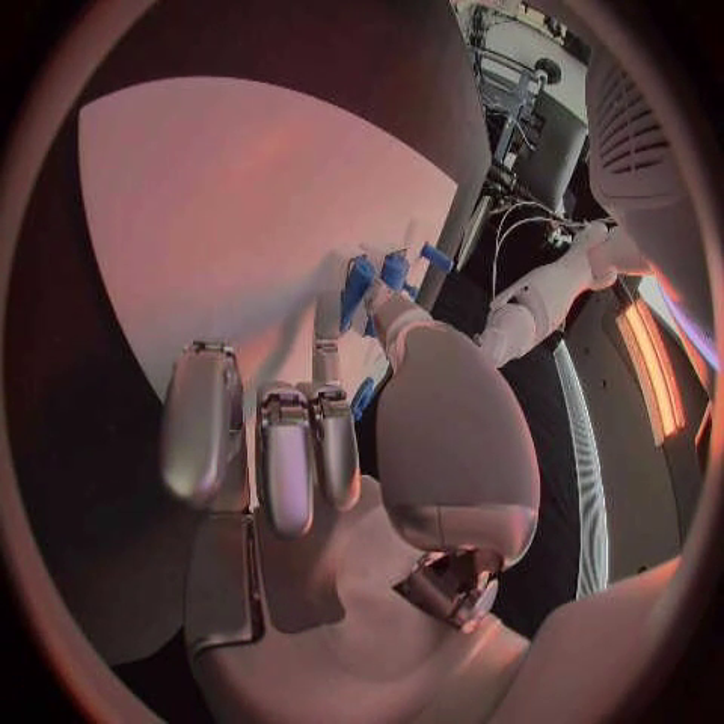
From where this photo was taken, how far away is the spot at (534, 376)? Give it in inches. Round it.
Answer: 61in.
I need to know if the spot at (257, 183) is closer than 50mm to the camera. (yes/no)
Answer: No.
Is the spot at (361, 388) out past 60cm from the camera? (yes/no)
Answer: No.
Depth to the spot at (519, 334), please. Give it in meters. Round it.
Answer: 0.31m.
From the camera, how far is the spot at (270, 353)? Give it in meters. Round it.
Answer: 0.12m.
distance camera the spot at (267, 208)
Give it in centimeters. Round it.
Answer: 7cm.
